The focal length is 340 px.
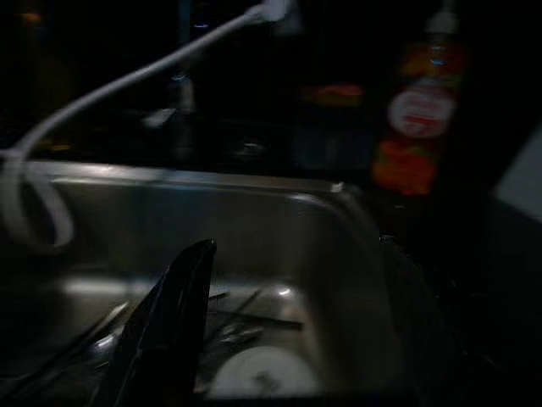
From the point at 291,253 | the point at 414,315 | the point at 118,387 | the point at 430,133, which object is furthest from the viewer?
the point at 291,253

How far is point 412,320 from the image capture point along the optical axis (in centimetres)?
8.5

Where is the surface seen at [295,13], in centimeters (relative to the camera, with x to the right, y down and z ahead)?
(3.4, -22.4, 42.5)

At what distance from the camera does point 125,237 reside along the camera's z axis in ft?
1.87

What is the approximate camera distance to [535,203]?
1.577 ft

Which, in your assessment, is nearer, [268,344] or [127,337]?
[127,337]

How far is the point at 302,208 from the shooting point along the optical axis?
1.820ft

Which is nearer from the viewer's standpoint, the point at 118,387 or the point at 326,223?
the point at 118,387

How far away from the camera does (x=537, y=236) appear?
424mm

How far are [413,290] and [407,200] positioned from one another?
0.45 m

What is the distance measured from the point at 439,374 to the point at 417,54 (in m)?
0.47

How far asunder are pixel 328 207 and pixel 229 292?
23.5 cm

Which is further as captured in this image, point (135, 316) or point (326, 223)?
point (326, 223)

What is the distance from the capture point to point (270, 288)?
1.994 feet

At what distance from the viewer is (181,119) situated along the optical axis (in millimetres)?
534

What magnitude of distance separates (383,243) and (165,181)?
1.591 ft

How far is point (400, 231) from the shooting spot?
1.365ft

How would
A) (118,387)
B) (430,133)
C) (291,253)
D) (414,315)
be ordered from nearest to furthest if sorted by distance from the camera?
(118,387), (414,315), (430,133), (291,253)

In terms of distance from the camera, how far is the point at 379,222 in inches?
17.32

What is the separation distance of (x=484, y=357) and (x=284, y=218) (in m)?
0.51

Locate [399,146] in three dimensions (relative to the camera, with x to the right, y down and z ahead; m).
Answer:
(0.189, -0.071, 0.494)

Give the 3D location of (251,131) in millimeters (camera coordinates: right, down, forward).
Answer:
(-31, -119, 631)

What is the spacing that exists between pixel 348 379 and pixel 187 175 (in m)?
0.38
